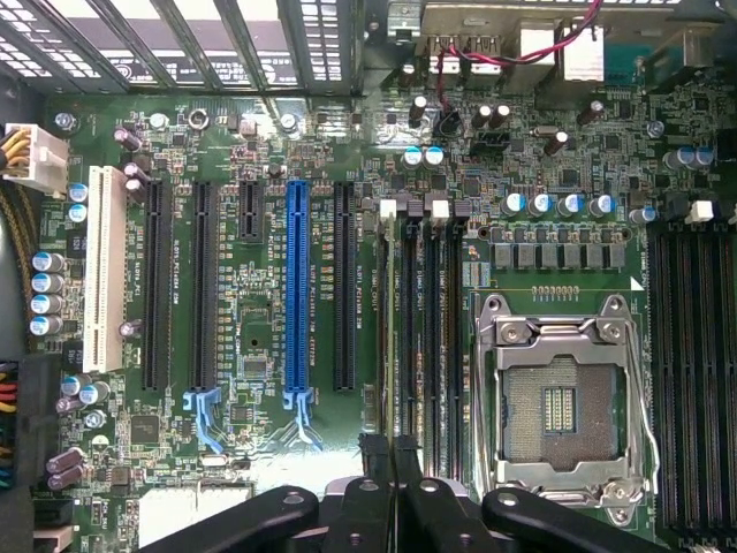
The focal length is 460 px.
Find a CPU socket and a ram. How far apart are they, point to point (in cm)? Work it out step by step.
CPU socket: at (557, 403), depth ≈ 20.2 cm
Ram: at (387, 334), depth ≈ 19.9 cm
Offset across the image ≈ 8.3 cm
Depth offset = 20.2 − 19.9 = 0.3 cm
Total distance = √(offset across the image² + depth offset²) = √(8.3² + 0.3²) = 8.3 cm
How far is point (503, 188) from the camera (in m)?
0.21
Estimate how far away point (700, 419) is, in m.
0.20
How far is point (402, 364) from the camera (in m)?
0.20
